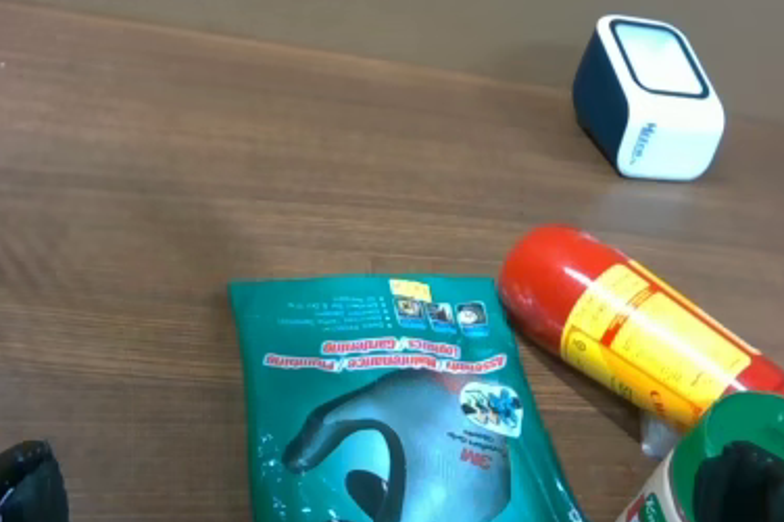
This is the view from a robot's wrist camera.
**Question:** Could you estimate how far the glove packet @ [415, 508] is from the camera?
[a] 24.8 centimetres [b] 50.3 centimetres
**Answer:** a

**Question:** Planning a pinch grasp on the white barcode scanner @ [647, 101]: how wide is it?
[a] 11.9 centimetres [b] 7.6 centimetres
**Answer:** a

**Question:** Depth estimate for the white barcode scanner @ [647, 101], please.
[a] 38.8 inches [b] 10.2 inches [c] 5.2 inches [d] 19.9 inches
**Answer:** d

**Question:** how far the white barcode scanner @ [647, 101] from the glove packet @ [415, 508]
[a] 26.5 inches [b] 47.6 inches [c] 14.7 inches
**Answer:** c

